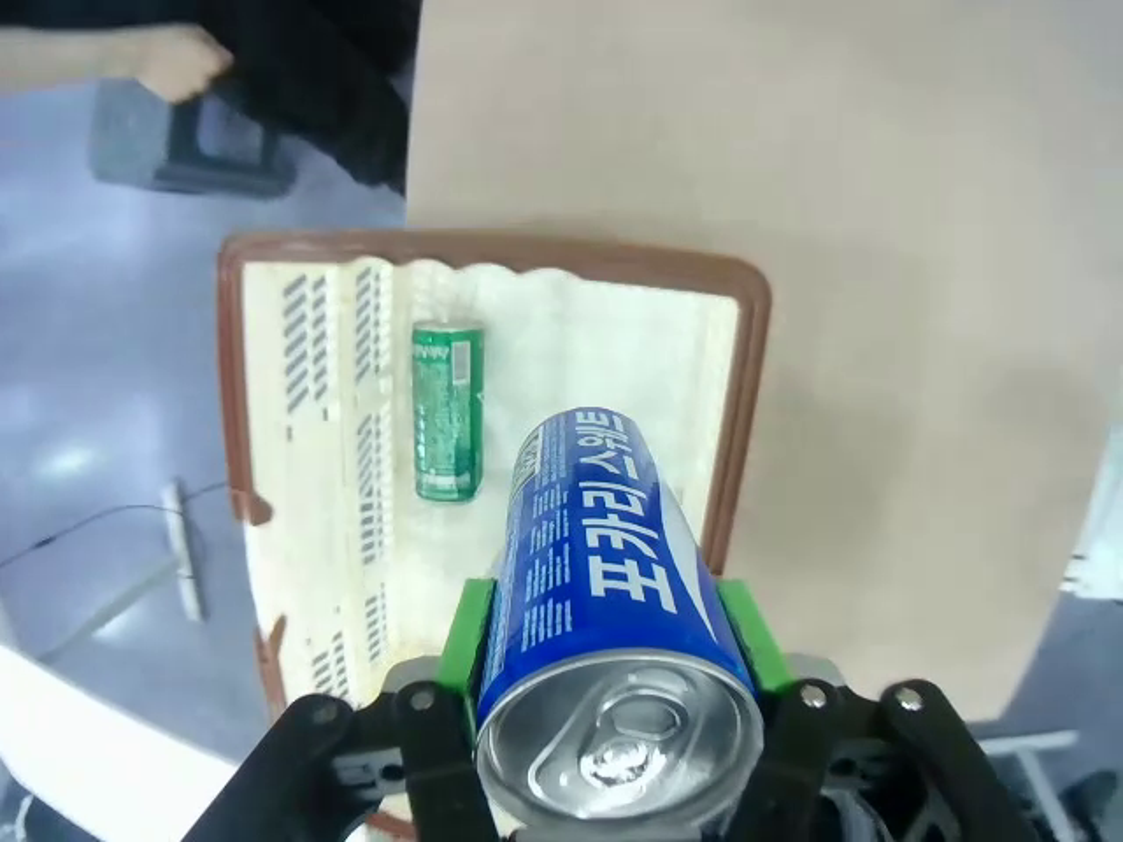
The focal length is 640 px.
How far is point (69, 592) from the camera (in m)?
1.95
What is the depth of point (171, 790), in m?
0.78
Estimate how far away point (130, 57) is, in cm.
45.2
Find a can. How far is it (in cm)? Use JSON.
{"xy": [446, 346], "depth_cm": 41.9}
